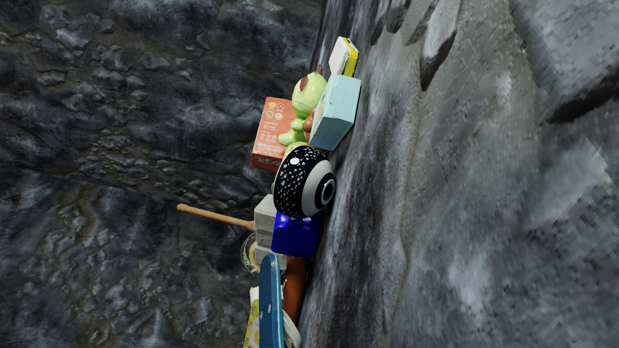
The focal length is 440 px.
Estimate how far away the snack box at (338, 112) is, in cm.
75.3
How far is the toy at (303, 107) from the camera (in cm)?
111.6
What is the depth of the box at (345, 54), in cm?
87.7
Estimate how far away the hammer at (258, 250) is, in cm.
110.2
